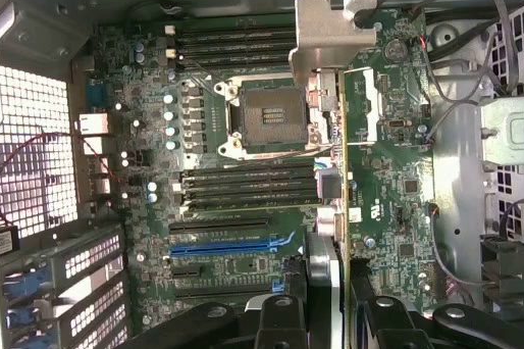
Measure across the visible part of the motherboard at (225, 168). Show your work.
Actual size ~ 30.2 cm
Edge pixels: (91, 180), (431, 152)
Size in the image = sqrt((431 - 91)**2 + (180 - 152)**2) = 341 px
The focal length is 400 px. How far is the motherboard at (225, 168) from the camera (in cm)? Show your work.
Distance = focal length * actual size / size in the image = 400 * 30.2 / 341 = 35.4 cm
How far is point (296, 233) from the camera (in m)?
0.365
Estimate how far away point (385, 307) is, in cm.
10.8
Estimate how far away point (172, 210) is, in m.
0.364
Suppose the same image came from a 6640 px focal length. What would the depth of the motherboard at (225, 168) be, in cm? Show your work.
Distance = focal length * actual size / size in the image = 6640 * 30.2 / 341 = 588.1 cm
